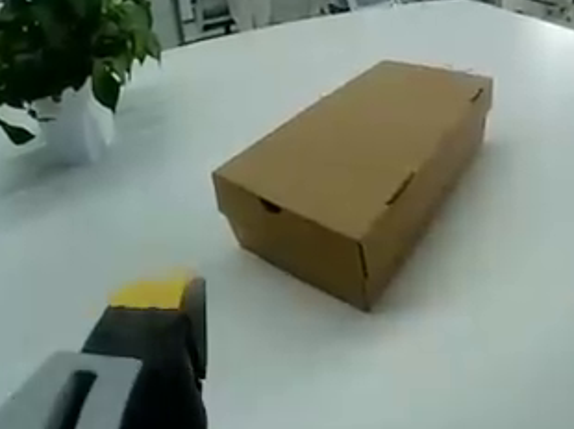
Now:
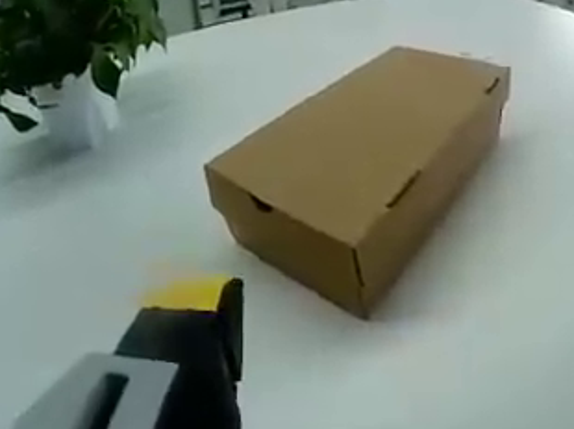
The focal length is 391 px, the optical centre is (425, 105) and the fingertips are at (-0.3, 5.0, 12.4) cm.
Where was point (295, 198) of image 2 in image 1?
[301, 200]
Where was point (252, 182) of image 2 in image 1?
[260, 186]
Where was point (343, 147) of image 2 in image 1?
[342, 153]
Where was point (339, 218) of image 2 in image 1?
[344, 215]
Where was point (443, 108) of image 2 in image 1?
[431, 117]
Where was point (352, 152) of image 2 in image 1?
[351, 158]
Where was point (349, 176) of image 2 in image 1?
[349, 179]
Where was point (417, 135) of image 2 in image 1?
[409, 142]
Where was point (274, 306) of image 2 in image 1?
[277, 302]
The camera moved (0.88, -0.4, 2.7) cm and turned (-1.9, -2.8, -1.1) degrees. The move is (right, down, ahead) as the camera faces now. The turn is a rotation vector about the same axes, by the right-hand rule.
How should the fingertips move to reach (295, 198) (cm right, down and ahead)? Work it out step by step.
In image 1: (301, 200)
Lens distortion: small
With the camera's turn undone = (301, 200) rotated by (1.9, 2.8, 1.1) degrees = (321, 183)
Shift in x = 321 - 295 = 26 px
Pixels from centre = 321 - 425 = -104 px
Depth = (focal length · move right - pixels from centre · move ahead) / shift = (391 · 0.88 - (-104) · 2.7) / 26 = (344.08 - (-280.8)) / 26 = 624.88 / 26 = 24.0 cm
Right of the camera ≈ -8.5 cm
Down from the camera ≈ 6.1 cm
From the fingertips = (right, down, depth) - fingertips = (-8.5, 6.1, 24.0) - (-0.3, 5.0, 12.4) = (-8.2, 1.1, 11.6) cm
Between the fingers? no
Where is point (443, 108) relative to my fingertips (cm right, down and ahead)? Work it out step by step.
In image 1: (431, 117)
Lens distortion: small
With the camera's turn undone = (431, 117) rotated by (1.9, 2.8, 1.1) degrees = (450, 104)
Shift in x = 450 - 443 = 7 px, too small to triangulate
Depth by eye ≈ 36.0 cm
Right of the camera = (x - centre x) · depth / focal length = (443 - 425) · 36.0 / 391 = 1.7 cm
Down from the camera = (y - centre y) · depth / focal length = (108 - 105) · 36.0 / 391 = 0.3 cm
From the fingertips = (right, down, depth) - fingertips = (1.7, 0.3, 36.0) - (-0.3, 5.0, 12.4) = (2.0, -4.7, 23.6) cm
Between the fingers? no
